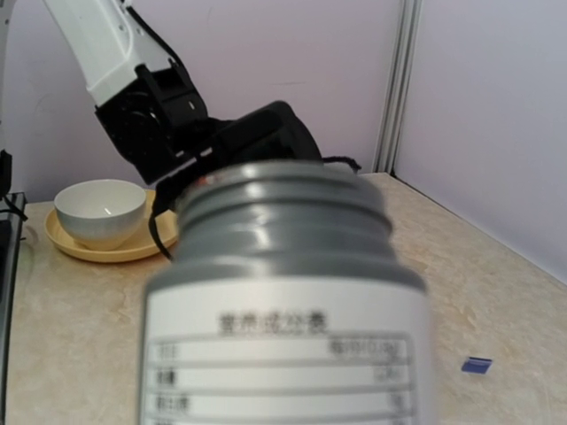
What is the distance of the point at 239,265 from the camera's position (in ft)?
0.200

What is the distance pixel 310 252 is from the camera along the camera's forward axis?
6.3 centimetres

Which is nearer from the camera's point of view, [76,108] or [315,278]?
[315,278]

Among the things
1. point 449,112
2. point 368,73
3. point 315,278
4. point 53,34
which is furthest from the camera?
point 368,73

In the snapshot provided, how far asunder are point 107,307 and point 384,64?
0.738m

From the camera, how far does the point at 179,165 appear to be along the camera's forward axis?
33.4cm

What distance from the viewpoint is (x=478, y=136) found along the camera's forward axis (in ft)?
2.516

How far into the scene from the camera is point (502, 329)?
49.1 centimetres

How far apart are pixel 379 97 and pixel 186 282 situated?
95.0 cm

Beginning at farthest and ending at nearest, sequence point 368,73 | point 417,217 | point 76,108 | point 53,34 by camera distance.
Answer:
1. point 368,73
2. point 417,217
3. point 76,108
4. point 53,34

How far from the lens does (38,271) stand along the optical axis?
51.1 centimetres

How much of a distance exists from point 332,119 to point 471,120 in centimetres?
27.9

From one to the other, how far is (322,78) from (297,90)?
0.060m

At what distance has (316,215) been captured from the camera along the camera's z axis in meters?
0.068

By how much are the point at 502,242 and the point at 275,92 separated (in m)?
0.493

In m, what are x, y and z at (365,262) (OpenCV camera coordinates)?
(0.012, 0.007, 0.063)

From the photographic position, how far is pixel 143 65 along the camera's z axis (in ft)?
1.056

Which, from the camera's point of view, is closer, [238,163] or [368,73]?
[238,163]

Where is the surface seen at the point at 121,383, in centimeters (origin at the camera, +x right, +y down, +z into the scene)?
(-13.9, 15.2, 37.4)

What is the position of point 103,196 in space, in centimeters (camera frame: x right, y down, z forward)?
(-24.0, -2.3, 59.3)

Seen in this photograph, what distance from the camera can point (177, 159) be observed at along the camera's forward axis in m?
0.332

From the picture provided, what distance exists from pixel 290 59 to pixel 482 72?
35.1 centimetres

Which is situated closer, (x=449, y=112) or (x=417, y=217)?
(x=417, y=217)
